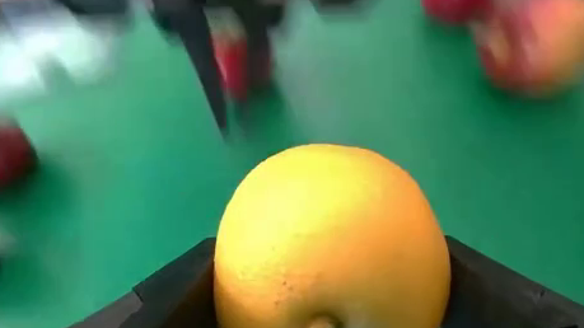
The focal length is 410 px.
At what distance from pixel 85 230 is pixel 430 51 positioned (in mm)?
339

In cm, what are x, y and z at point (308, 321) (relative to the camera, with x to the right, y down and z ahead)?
(0.3, 2.9, 7.5)

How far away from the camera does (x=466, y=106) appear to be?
0.339 meters

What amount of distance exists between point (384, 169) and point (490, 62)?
28.0 centimetres

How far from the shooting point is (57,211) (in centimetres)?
35.5

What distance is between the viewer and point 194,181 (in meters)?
0.346

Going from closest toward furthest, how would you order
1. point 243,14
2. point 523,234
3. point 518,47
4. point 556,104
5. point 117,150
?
point 243,14, point 523,234, point 518,47, point 556,104, point 117,150

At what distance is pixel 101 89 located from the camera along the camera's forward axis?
43.6 cm

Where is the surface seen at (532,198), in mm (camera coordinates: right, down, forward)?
(167, 24, 284)

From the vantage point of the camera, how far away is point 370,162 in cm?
9.1

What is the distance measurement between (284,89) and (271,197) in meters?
0.312

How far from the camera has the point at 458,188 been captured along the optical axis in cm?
29.8

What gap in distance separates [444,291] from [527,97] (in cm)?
30.4

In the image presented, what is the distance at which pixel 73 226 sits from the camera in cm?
34.2

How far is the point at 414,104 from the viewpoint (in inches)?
13.75

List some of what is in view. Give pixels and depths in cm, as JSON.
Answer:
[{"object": "lemon", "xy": [331, 271], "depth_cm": 7.5}]

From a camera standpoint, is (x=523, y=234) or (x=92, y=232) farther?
(x=92, y=232)

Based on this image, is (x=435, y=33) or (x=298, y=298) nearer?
(x=298, y=298)
